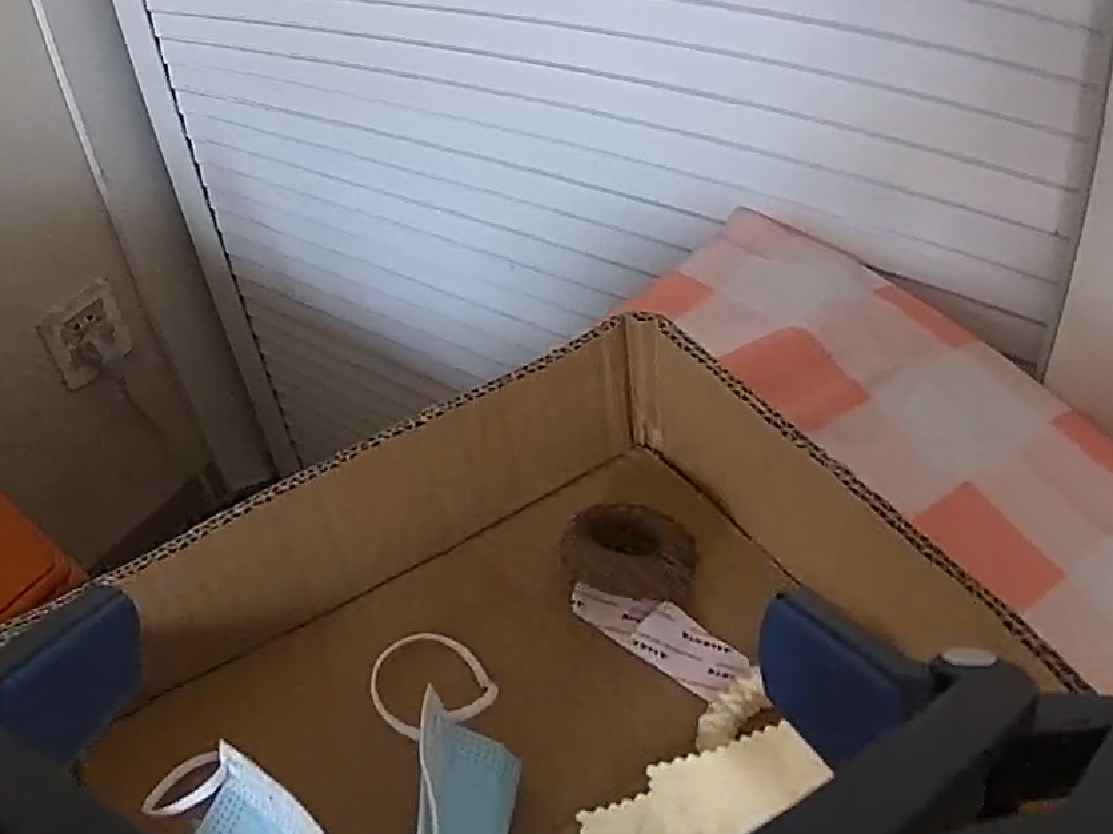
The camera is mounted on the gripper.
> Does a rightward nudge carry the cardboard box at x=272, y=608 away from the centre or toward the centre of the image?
toward the centre
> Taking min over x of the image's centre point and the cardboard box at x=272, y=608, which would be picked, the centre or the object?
the object
